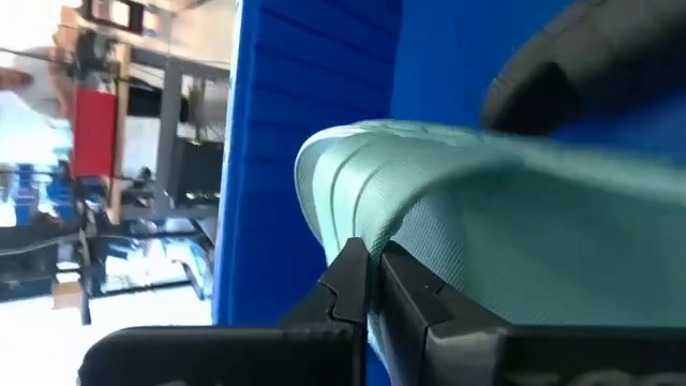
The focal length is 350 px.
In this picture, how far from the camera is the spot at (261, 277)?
29.6 centimetres.
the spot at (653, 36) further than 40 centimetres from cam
No.
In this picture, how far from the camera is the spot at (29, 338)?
292.6 centimetres.
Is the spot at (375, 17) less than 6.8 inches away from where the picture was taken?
No.
